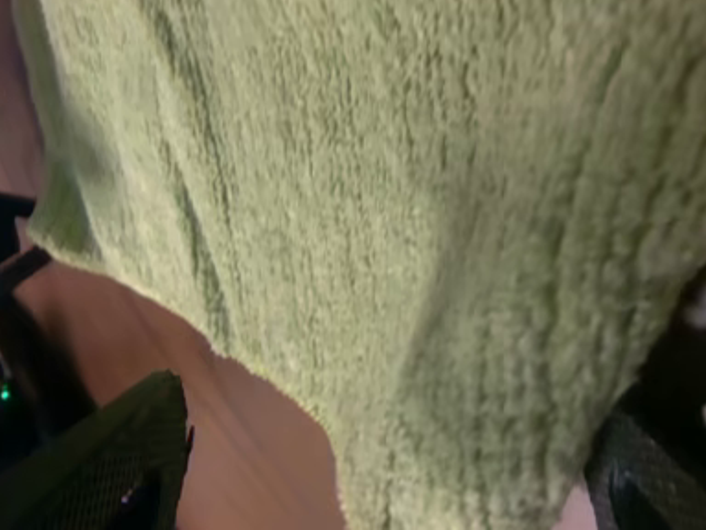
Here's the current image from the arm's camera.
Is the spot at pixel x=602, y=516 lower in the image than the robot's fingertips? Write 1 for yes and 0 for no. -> 1.
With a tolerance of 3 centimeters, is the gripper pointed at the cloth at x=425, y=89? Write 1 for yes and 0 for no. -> 0
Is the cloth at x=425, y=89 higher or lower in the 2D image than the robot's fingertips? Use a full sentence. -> The cloth at x=425, y=89 is higher in the 2D image.
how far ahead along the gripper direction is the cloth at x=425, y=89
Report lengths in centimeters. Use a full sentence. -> Depth-wise, along the approach, the cloth at x=425, y=89 lies in front of the fingers by 2.8 centimeters.
